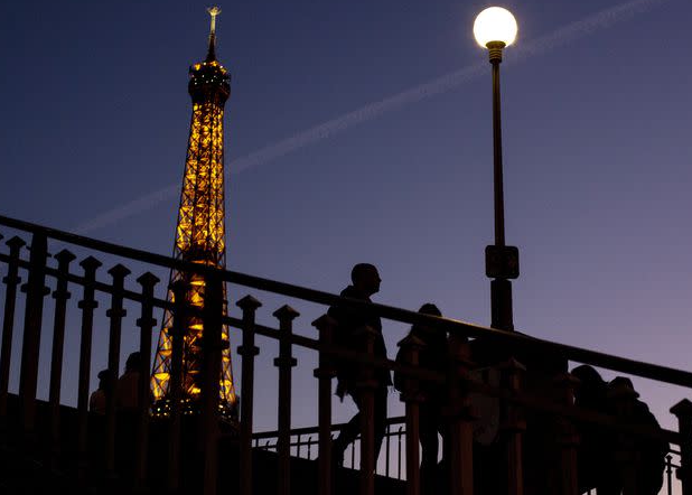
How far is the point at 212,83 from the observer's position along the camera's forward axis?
174ft

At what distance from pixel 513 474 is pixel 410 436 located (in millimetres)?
458

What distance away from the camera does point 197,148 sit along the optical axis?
1942 inches

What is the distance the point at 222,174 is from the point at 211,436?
4528cm

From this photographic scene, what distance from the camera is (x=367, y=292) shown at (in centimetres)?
712

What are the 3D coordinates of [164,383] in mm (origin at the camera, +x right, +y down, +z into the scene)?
(-7778, 5815, 45150)

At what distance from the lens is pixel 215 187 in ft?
160

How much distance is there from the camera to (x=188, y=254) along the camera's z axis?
44.4 m

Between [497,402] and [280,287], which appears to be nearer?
[280,287]

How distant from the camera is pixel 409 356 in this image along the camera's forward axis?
15.0 ft

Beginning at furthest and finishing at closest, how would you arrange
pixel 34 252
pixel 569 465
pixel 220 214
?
pixel 220 214 → pixel 34 252 → pixel 569 465

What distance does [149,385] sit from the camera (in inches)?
199

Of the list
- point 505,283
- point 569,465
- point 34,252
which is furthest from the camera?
point 505,283

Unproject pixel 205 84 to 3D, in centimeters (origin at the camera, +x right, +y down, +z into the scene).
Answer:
(-706, -819, 5298)

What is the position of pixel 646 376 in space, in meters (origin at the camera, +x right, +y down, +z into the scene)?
(1.14, 0.49, 4.00)

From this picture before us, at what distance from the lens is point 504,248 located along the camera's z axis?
8.70 m

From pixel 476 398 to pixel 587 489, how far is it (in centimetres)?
102

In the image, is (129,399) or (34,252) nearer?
(34,252)

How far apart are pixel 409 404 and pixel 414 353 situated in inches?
8.8

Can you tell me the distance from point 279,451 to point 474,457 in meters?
3.30

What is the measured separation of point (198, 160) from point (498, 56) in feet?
132

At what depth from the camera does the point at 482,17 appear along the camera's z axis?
31.5 feet

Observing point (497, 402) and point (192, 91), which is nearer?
point (497, 402)
